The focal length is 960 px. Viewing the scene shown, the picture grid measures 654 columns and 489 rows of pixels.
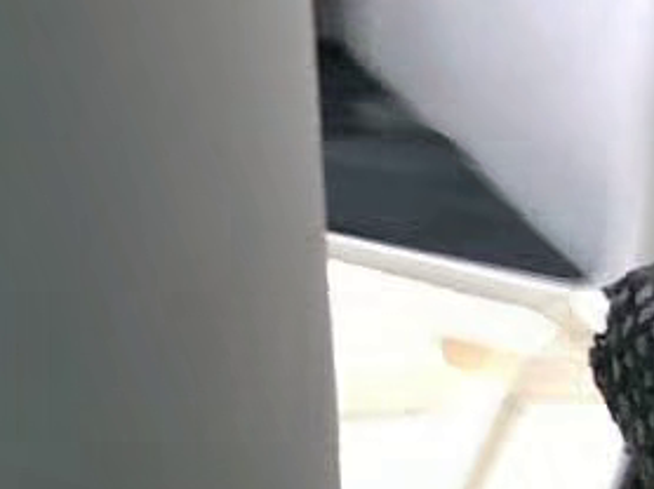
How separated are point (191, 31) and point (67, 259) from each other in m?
0.014

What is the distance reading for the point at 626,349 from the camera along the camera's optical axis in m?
0.096

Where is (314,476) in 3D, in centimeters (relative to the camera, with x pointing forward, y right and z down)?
(6.3, -0.1, 1.5)

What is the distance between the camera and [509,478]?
13.53 inches

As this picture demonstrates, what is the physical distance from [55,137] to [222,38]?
10 millimetres

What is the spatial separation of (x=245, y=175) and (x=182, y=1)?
0.011 metres

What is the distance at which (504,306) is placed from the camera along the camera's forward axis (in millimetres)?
451

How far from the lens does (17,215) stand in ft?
0.159

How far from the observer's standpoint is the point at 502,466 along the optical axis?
0.350 m

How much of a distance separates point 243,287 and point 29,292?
12 mm

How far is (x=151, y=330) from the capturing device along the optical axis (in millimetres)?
53

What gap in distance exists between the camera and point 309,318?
0.061 m

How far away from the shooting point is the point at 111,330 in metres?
0.052

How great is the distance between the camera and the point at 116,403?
0.053 meters

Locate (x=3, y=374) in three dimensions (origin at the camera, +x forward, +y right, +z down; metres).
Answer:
(0.052, -0.018, 0.007)

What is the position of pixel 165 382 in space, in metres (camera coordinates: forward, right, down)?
(0.054, -0.009, 0.008)
